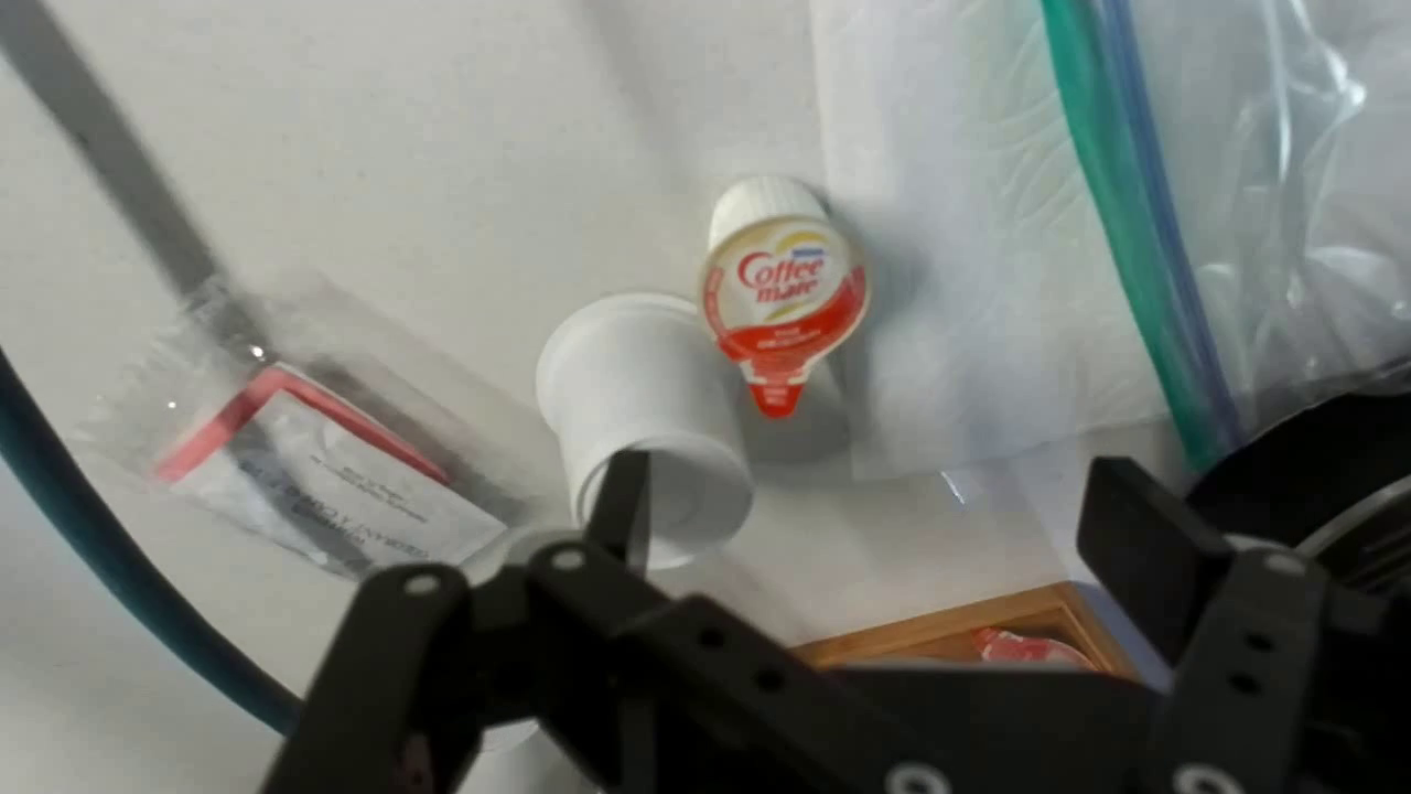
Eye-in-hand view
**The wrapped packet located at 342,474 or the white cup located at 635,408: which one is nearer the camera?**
The white cup.

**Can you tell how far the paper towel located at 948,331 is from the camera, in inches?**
8.0 inches.

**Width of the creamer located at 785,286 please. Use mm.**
33 millimetres.

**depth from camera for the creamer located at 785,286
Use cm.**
15.8 centimetres.

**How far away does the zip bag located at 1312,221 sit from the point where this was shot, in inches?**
8.1 inches.

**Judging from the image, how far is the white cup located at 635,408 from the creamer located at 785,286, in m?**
0.038 metres.

